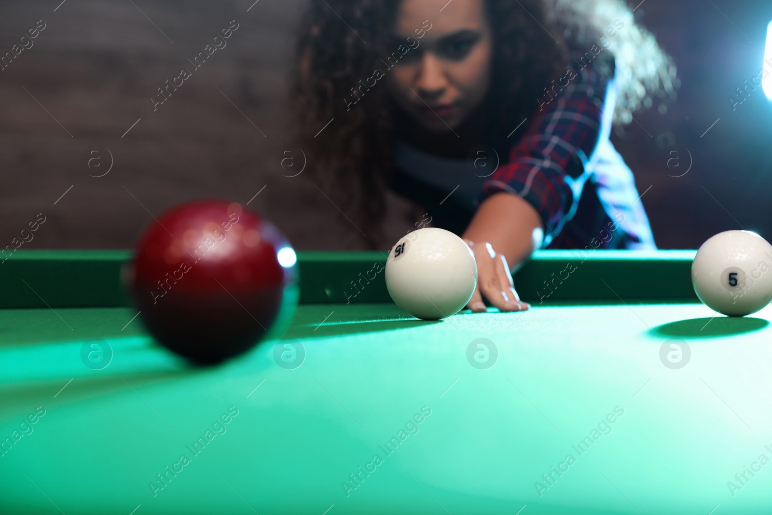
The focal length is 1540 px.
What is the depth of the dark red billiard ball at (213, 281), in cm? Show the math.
Endpoints: (128, 281), (297, 281)
True size ≈ 10.0 cm
Size in the image = 297 - 128 = 169 px
Distance from the camera = focal length · true size / size in the image = 1540 · 10.0 / 169 = 91.1 cm
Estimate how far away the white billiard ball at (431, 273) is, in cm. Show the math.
Endpoints: (385, 273), (477, 273)
True size ≈ 6.3 cm
Size in the image = 477 - 385 = 92 px
Distance from the camera = focal length · true size / size in the image = 1540 · 6.3 / 92 = 105.5 cm
